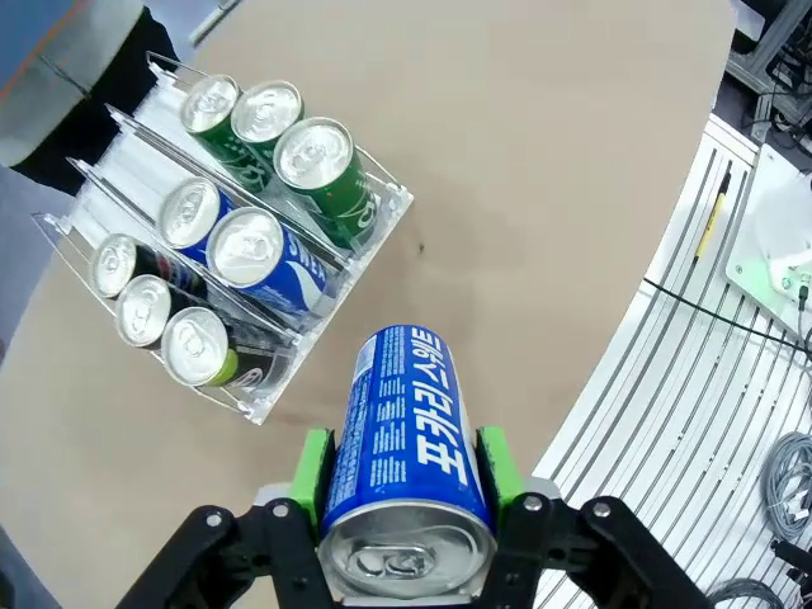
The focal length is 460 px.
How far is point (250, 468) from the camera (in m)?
0.384
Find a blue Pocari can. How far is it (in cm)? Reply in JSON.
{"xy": [407, 523], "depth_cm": 10.3}
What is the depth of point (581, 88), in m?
0.417
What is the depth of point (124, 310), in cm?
28.8
